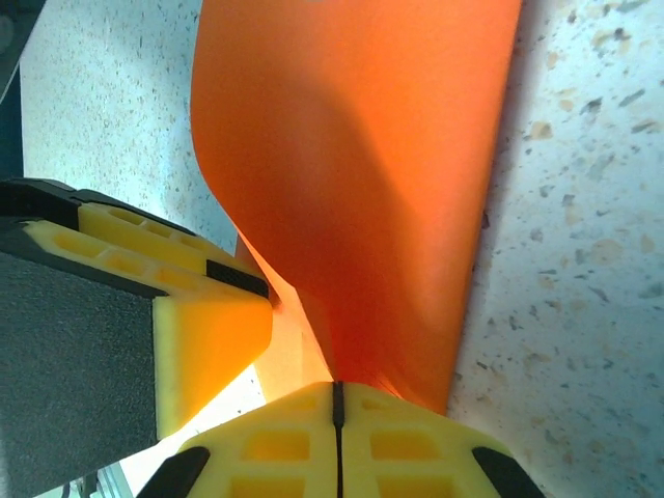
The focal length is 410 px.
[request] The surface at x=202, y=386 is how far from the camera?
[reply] roughly 97 mm
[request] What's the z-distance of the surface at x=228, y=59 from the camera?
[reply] roughly 101 mm
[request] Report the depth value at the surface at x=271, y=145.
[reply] roughly 104 mm
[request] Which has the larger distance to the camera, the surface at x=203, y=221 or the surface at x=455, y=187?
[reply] the surface at x=203, y=221
